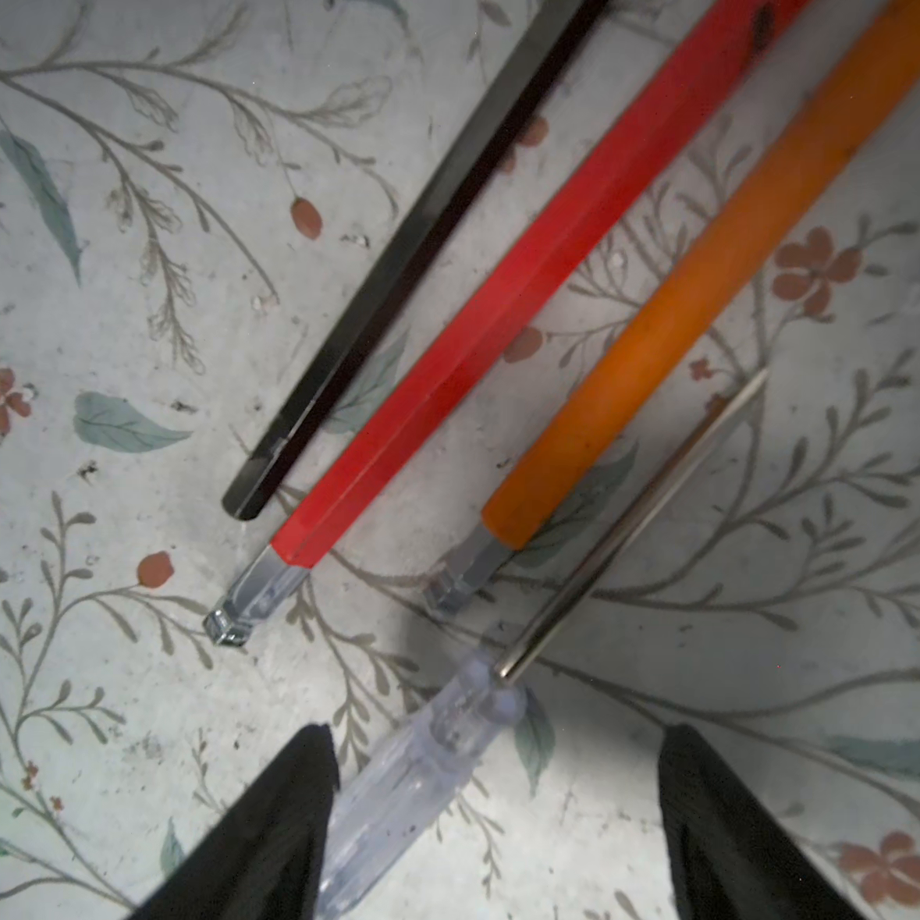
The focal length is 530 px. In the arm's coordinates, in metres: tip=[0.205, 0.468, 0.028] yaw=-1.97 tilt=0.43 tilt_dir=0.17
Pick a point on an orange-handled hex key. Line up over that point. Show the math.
Orange-handled hex key: pixel (912, 30)
Where the gripper would land: (503, 725)
Gap right in the picture ≈ 0.059 m
Gap up in the picture ≈ 0.109 m
Picture right, in the arm's axes = (cos(yaw), sin(yaw)) = (cos(-1.97), sin(-1.97)) = (-0.389, -0.921)
Picture up, in the arm's axes = (-sin(yaw), cos(yaw)) = (0.921, -0.389)
Move = gap right · picture right + gap up · picture up = 0.059 · (-0.389, -0.921) + 0.109 · (0.921, -0.389) = (0.077, -0.097) m
Goal = tip + move = (0.205, 0.468) + (0.077, -0.097) = (0.282, 0.371) m
Length of the move = √(0.077² + (-0.097)²) = 0.124 m
Lined up before the move (within 0.02 m)? 0.124 ≥ 0.02, so no
